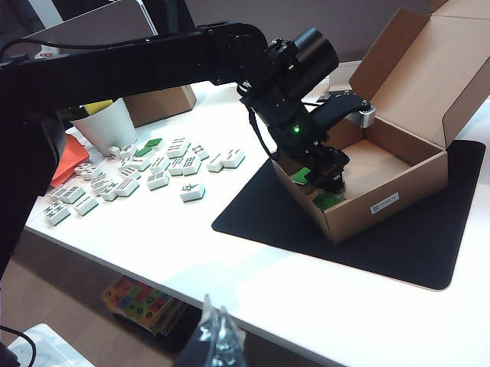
fingertip-to-box near (398, 180) distance: 41.0 cm
